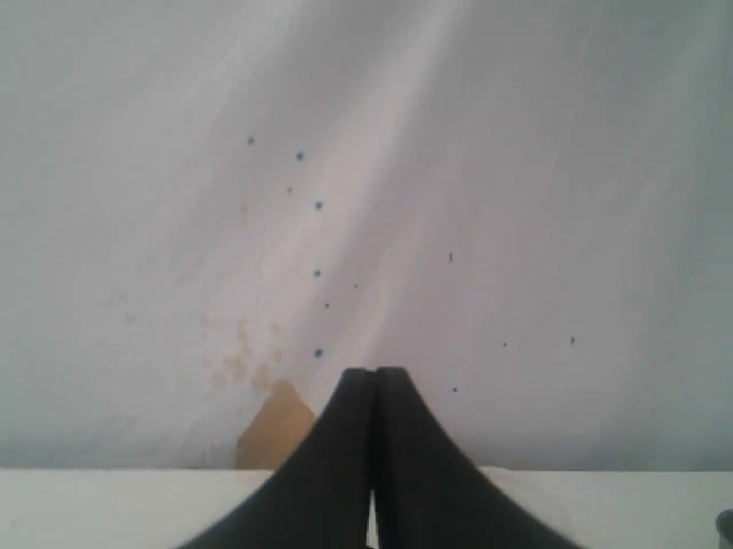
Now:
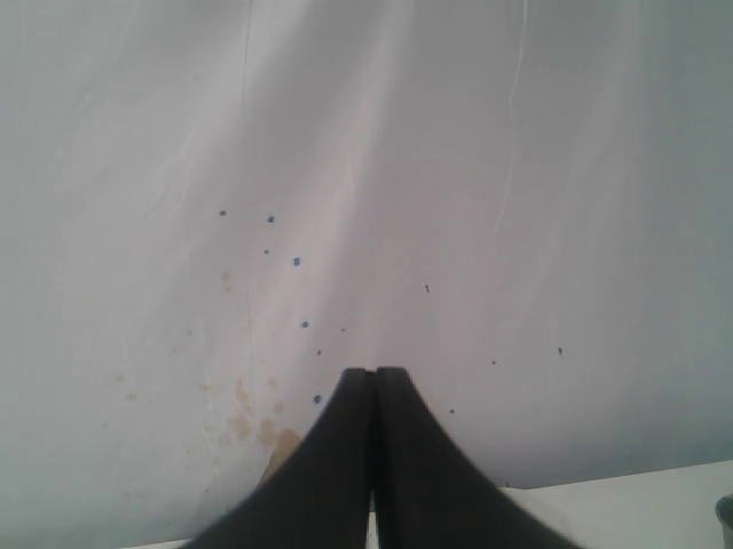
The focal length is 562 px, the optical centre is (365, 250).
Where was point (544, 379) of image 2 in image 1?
[554, 366]
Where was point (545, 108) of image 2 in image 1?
[609, 81]
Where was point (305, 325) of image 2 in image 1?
[317, 274]
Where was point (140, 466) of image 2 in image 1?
[129, 391]
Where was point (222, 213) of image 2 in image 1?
[251, 140]
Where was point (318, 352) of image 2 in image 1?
[328, 304]
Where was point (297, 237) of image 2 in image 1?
[323, 180]
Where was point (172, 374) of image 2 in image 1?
[174, 303]
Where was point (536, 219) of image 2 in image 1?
[577, 199]
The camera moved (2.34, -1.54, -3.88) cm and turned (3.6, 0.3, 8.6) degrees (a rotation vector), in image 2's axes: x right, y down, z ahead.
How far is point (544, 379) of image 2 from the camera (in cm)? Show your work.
Same point in image 1: (554, 366)
Lens distortion: small
Corrected for the turn = (554, 366) rotated by (-3.6, -0.3, -8.6) degrees = (571, 373)
Shift in x = 571 - 544 = 27 px
Pixels from centre = 571 - 365 = 206 px
Depth = (focal length * move right - pixels from centre * move ahead) / shift = (562 * 2.34 - 206 * (-3.88)) / 27 = (1315.08 - (-799.28)) / 27 = 2114.36 / 27 = 78.3 cm
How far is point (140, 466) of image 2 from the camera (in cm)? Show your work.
Same point in image 1: (129, 391)
Lens distortion: small
Corrected for the turn = (129, 391) rotated by (-3.6, -0.3, -8.6) degrees = (148, 464)
Shift in x = 148 - 140 = 8 px, too small to triangulate
Depth by eye ~ 67.7 cm
